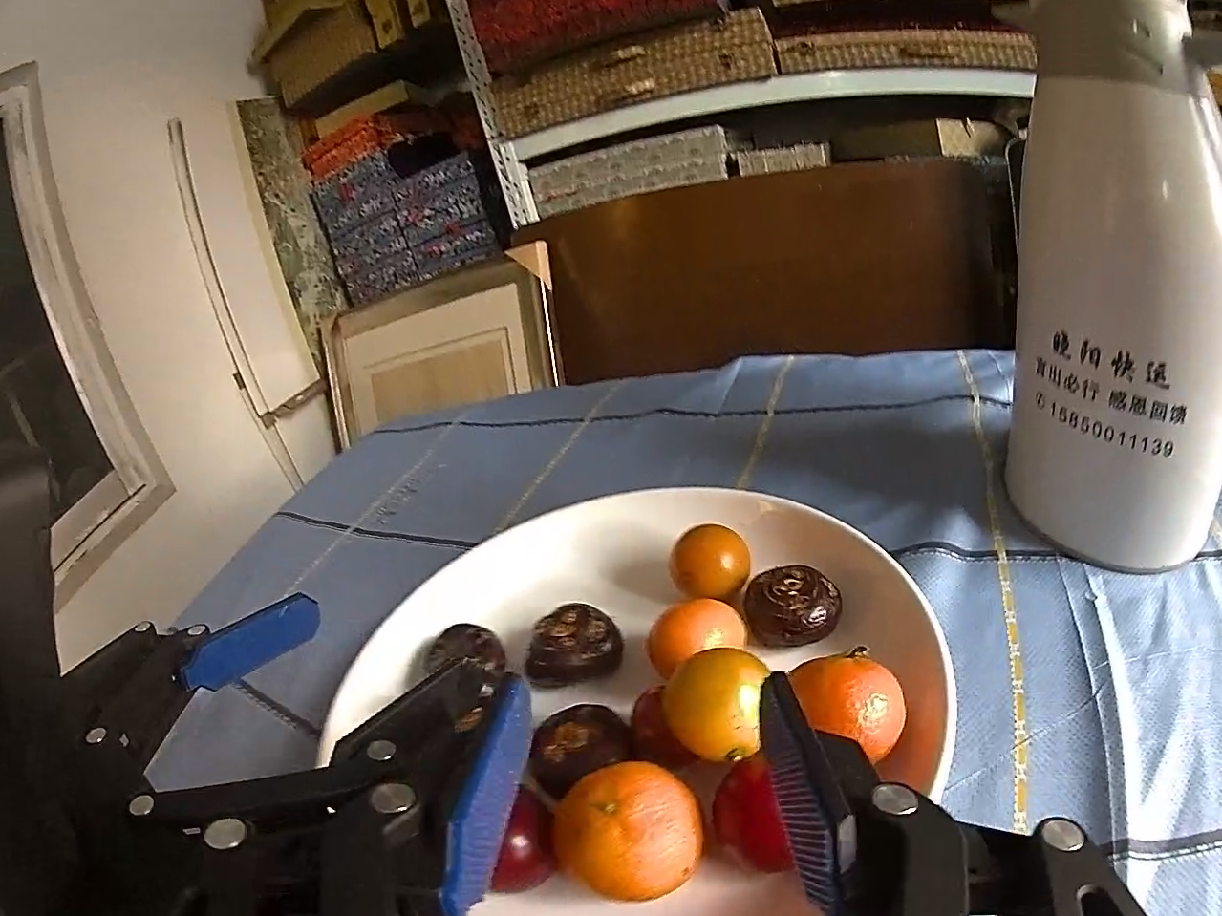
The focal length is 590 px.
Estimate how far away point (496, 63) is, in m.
0.788
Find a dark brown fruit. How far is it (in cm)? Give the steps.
Pixel: (794, 605)
Opposite edges: (745, 609), (842, 601)
Apparent span = √((842 - 745)² + (609 - 601)²) = 97 px
True span ≈ 4.2 cm
Distance = focal length × true span / apparent span = 590 × 4.2 / 97 = 25.5 cm
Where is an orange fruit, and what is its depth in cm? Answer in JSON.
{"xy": [630, 824], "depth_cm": 15.6}
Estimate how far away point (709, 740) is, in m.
0.173
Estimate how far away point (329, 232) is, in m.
1.230
